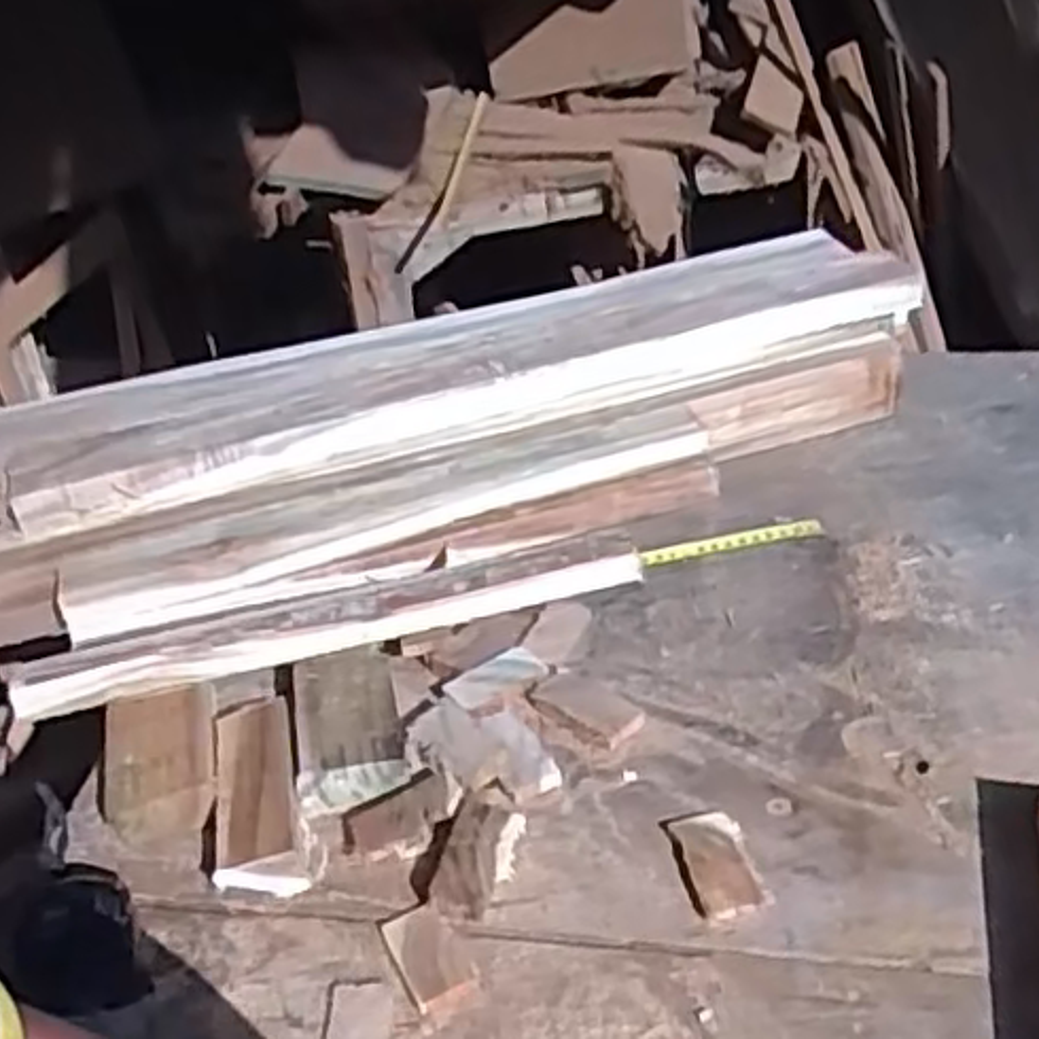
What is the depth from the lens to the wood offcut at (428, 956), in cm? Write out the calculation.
Edges: (406, 909), (454, 1012)
Real span parallel to the image plane ≈ 5.4 cm
Apparent span = √((454 - 406)² + (1012 - 909)²) = 114 px
Focal length ≈ 1200 px
Depth = focal length · real span / apparent span = 1200 · 5.4 / 114 = 56.8 cm
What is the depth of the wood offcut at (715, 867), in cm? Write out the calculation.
Edges: (694, 814), (734, 918)
Real span parallel to the image plane ≈ 5.6 cm
Apparent span = √((734 - 694)² + (918 - 814)²) = 111 px
Depth = focal length · real span / apparent span = 1200 · 5.6 / 111 = 60.5 cm
